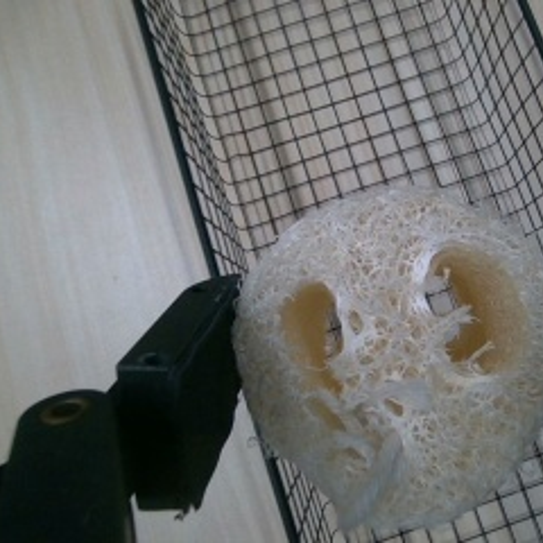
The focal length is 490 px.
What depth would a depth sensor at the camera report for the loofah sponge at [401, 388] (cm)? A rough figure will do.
8
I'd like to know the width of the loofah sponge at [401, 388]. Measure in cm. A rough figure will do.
6
